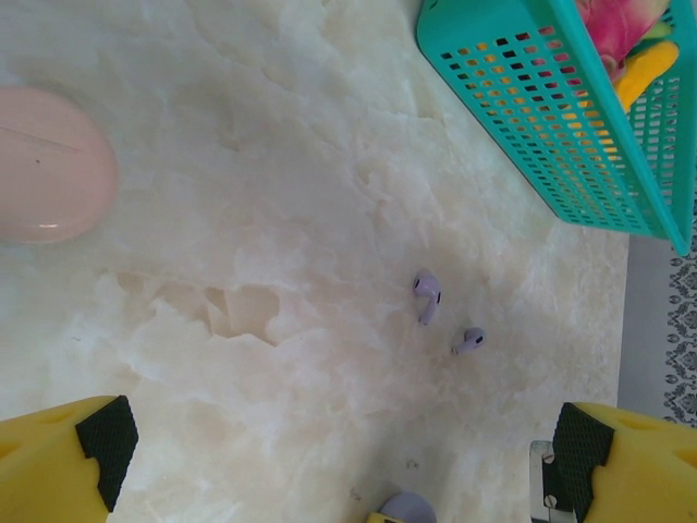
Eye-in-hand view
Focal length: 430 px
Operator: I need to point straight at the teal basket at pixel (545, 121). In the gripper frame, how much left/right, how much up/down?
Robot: 14.2 centimetres to the right, then 3.1 centimetres up
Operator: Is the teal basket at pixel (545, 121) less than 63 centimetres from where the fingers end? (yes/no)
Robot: yes
